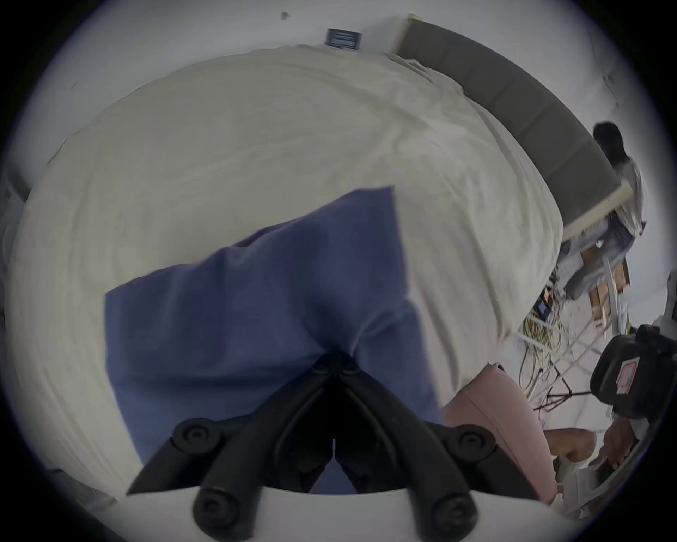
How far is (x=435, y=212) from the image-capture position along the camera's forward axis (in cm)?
21.5

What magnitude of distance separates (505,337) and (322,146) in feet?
1.109

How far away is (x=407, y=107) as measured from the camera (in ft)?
0.983

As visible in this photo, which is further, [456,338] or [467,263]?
[467,263]

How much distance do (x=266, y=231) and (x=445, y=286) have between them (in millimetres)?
177

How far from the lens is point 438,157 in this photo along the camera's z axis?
26.1 centimetres

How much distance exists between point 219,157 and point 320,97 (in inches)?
8.13

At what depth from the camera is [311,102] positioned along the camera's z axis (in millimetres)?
240

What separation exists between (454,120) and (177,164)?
21.84 inches

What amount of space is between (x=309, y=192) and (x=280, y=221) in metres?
0.043

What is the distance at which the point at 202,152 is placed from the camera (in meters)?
0.171

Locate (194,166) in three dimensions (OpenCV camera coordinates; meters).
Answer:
(-0.160, -0.117, 0.163)

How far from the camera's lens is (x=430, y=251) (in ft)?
0.631

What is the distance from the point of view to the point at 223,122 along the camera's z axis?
0.631ft

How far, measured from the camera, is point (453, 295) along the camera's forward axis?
0.182 m

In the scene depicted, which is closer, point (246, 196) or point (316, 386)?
point (316, 386)

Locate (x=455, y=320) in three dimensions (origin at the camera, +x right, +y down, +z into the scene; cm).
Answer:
(11.5, 4.8, 17.4)

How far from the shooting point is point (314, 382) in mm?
78

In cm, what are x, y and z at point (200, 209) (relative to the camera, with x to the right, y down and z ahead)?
(-12.9, -5.8, 15.1)

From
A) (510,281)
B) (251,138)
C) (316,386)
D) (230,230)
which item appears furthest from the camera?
(510,281)

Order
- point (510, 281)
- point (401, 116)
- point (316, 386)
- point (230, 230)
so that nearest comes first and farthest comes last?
point (316, 386), point (230, 230), point (510, 281), point (401, 116)

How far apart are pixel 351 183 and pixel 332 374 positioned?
7.16 inches
